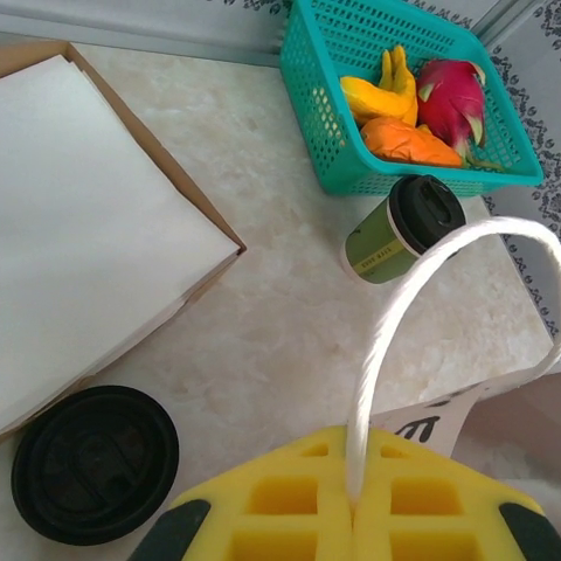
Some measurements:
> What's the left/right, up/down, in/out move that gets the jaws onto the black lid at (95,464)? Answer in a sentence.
Go 16.2 cm to the left, 15.5 cm down and 13.6 cm forward.
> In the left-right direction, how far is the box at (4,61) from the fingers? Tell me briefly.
Maybe 24.7 cm to the left.
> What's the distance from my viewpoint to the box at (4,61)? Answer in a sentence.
The depth is 32.0 cm.
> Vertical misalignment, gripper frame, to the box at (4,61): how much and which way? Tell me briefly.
Just 7.2 cm up.
